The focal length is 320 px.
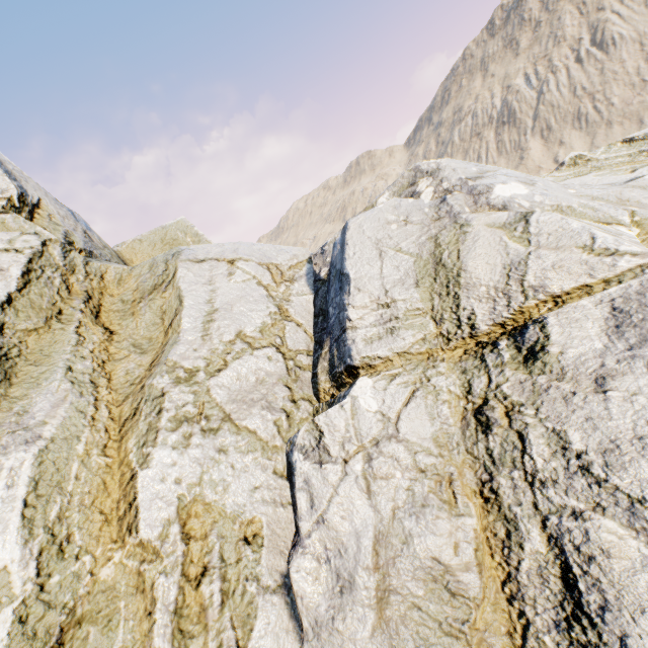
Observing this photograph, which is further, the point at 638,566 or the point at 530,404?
the point at 530,404

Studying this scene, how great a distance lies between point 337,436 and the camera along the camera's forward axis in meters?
4.30

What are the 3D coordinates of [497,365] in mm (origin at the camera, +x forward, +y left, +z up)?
(3902, -2091, -494)

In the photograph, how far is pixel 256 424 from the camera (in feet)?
16.8

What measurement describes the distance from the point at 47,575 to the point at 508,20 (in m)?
101

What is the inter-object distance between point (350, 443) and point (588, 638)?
2574 mm

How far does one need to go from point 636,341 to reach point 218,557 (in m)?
5.02

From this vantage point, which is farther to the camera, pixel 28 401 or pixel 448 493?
pixel 28 401

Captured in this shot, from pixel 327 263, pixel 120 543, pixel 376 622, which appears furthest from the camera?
pixel 327 263

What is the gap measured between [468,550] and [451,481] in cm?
65

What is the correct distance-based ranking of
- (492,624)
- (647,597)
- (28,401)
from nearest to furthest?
(647,597) → (492,624) → (28,401)

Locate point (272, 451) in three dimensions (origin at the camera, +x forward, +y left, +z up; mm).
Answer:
(4945, 780, -1939)

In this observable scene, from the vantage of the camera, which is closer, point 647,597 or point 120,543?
point 647,597

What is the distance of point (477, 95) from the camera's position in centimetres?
6700

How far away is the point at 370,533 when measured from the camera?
3.56 m

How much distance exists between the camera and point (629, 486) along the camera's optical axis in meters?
2.77

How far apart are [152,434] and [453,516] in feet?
12.8

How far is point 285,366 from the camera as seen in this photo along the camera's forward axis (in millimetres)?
6086

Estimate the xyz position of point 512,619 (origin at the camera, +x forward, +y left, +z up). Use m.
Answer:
(3.01, -1.75, -2.74)

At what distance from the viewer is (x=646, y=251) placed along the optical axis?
11.2ft

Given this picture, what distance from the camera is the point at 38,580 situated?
3195mm

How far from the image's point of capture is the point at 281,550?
13.4 ft

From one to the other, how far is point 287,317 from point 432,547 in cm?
464
